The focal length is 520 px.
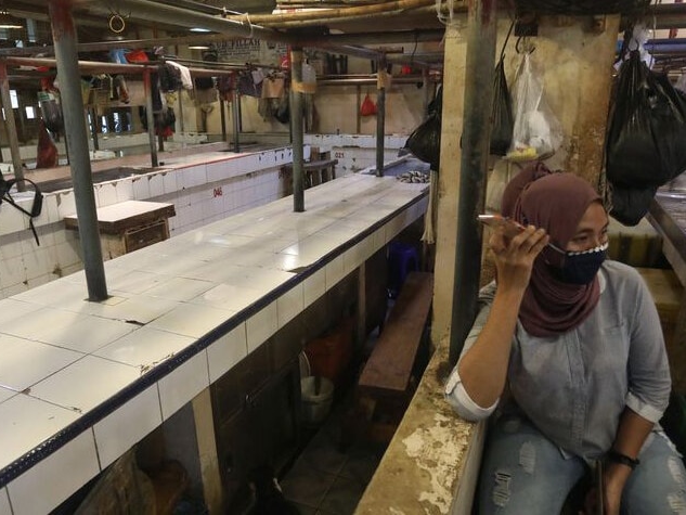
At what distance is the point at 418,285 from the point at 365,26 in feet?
8.03

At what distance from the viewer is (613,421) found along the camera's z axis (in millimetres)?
2088

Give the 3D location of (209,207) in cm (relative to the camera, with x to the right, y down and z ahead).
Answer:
(-209, -78, 800)

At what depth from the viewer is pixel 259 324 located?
292 cm

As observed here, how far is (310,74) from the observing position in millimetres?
4582

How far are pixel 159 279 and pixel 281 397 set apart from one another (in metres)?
1.41

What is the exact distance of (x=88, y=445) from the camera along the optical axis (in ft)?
6.16

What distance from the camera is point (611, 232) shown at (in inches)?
177

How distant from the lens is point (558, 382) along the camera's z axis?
2.02m

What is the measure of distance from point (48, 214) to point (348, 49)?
3.41 m

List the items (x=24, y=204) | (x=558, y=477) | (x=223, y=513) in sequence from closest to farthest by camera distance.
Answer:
(x=558, y=477)
(x=223, y=513)
(x=24, y=204)

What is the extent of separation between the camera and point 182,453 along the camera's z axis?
304cm

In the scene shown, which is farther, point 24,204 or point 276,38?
point 24,204

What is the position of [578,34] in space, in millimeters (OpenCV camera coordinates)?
(1133, -1078, 2538)

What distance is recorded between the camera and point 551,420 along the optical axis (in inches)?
82.3

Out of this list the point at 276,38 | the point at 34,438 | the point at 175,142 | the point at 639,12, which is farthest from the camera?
the point at 175,142

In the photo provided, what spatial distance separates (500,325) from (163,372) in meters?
1.41

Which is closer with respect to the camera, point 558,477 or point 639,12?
point 558,477

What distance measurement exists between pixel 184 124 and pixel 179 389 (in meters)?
13.2

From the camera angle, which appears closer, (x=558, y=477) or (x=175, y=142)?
(x=558, y=477)

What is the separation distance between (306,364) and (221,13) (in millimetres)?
2983

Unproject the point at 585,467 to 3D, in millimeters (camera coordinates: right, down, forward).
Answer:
(1006, 874, 2185)

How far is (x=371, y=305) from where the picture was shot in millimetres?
5764
